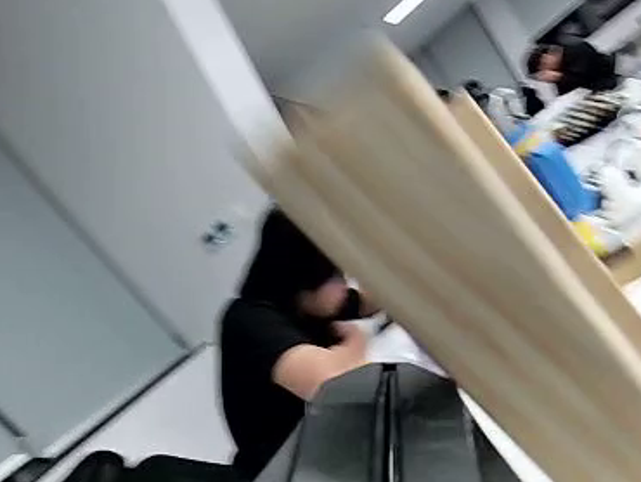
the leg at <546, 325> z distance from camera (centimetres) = 8.0
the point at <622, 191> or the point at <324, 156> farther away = point at <622, 191>
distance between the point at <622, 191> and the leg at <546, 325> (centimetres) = 75.2
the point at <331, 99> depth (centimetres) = 8.0
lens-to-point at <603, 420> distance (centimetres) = 8.2
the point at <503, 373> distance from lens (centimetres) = 8.5
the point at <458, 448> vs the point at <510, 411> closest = point at <458, 448>
